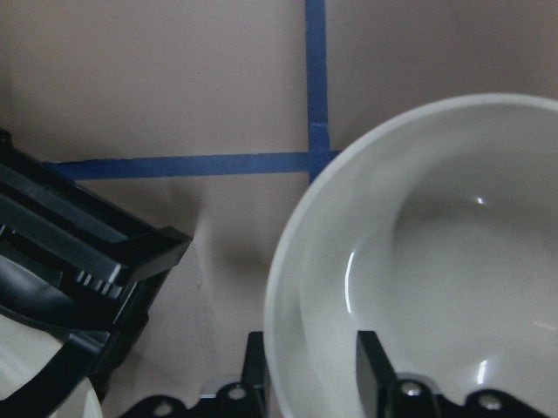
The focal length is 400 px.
estimated depth of pixel (502, 112) ... 13.6 centimeters
deeper of pixel (104, 227) and pixel (271, 131) ... pixel (271, 131)
pixel (42, 16) depth from viewpoint ... 19.8 centimeters
pixel (297, 212) depth from viewpoint ... 15.6 centimeters
pixel (526, 358) camera range ... 18.6 centimeters
pixel (364, 399) observed depth ... 14.3 centimeters
